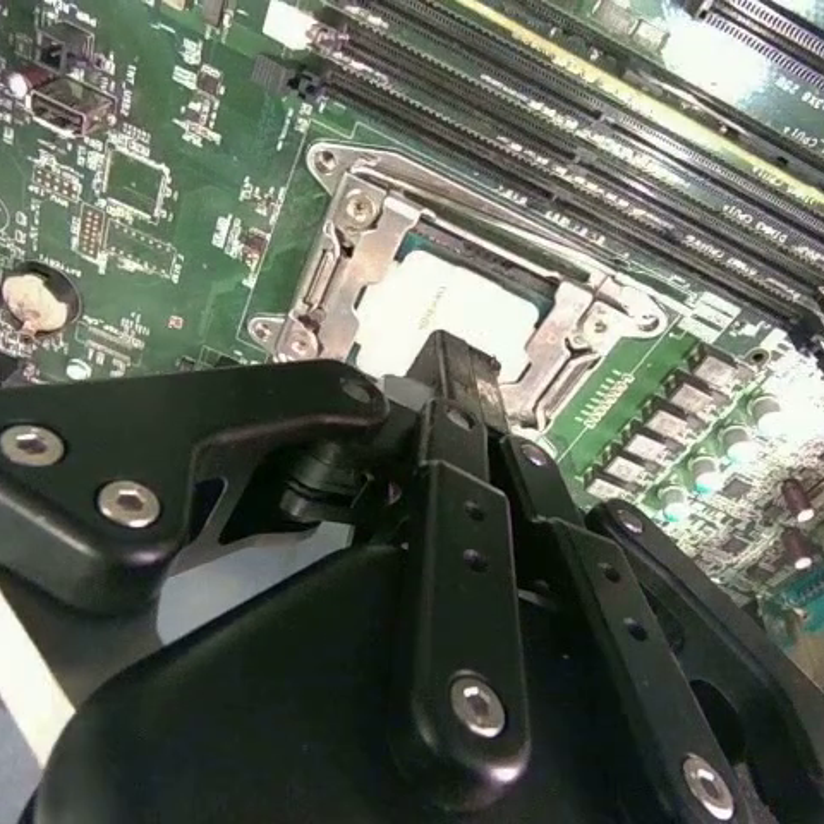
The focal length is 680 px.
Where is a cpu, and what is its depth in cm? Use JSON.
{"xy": [419, 302], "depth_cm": 18.4}
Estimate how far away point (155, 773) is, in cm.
5.4
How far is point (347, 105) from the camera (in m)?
0.161
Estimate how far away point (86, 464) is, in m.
0.074
